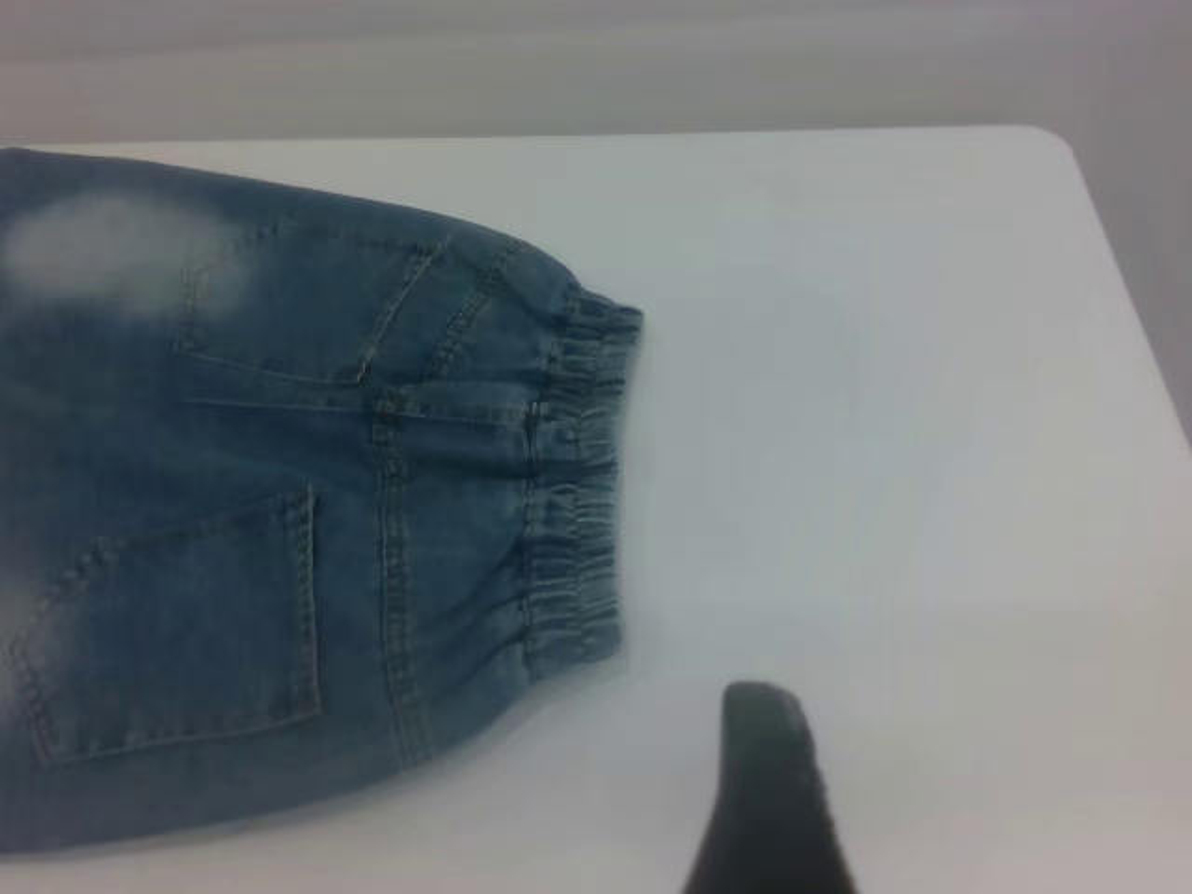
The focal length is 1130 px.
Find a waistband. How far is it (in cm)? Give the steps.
Position in the image: (574, 503)
Edge pixels: (530, 481), (616, 487)
Size in pixels = √((616 - 530)² + (487 - 481)²) = 86 px
Real size ≈ 4.0 cm
Distance from the camera = focal length · real size / size in pixels = 1130 · 4.0 / 86 = 52.6 cm
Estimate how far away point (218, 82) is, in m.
0.753
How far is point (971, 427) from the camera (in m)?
0.550
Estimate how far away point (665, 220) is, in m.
0.659
